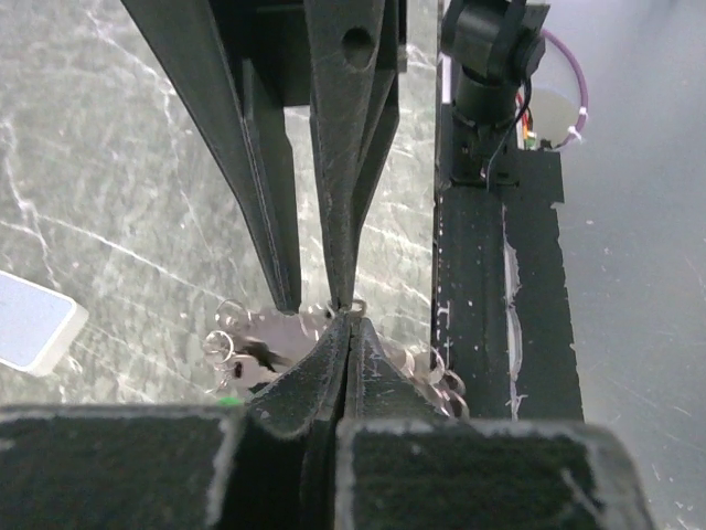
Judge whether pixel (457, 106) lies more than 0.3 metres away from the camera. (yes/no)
yes
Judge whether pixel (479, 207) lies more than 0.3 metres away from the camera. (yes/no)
yes
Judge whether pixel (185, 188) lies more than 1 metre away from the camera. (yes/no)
no
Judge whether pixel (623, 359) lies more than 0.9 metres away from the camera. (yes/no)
no
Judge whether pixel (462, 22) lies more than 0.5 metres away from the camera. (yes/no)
no
